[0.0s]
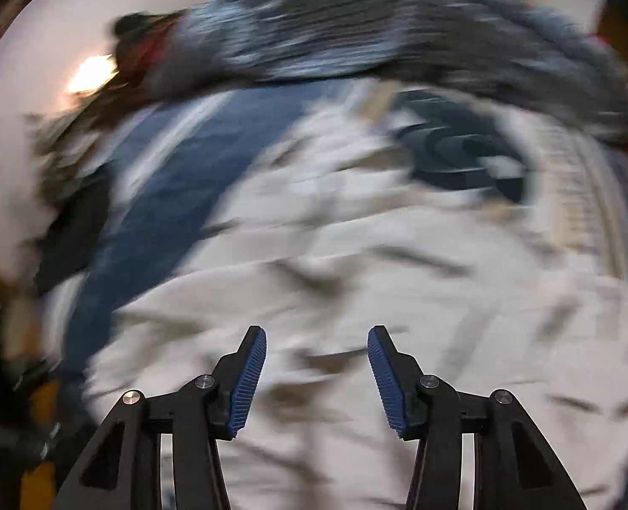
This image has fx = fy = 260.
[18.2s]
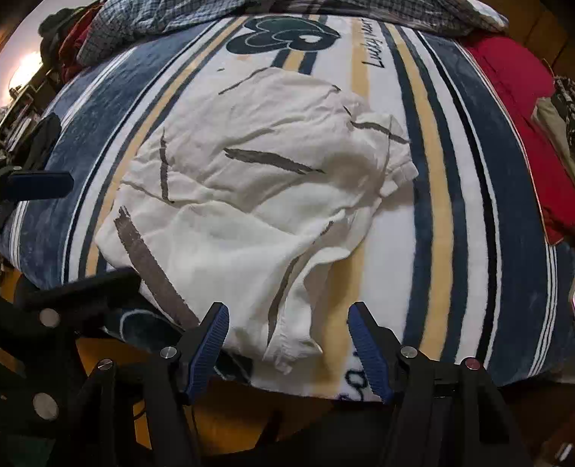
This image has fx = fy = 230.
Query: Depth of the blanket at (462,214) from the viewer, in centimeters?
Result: 18.8cm.
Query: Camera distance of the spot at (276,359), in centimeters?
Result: 14.4cm.
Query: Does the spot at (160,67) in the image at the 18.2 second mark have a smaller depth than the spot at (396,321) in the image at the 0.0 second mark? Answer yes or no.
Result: No.
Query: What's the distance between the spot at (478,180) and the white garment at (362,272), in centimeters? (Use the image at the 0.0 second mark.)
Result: 17.8cm.
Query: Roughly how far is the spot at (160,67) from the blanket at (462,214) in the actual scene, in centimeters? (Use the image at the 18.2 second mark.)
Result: 58.2cm.
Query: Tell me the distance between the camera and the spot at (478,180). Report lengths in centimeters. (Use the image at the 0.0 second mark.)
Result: 24.6cm.
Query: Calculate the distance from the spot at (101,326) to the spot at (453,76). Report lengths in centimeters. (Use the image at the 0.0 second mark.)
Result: 69.0cm.
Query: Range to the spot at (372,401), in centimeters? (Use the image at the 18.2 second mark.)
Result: 14.9cm.
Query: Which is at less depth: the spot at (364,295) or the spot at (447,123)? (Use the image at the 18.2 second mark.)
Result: The spot at (364,295).
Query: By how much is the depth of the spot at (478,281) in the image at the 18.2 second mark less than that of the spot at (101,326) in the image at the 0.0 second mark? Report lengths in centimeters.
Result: 11.6cm.
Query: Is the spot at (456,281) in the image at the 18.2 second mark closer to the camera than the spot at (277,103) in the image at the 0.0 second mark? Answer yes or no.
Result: Yes.
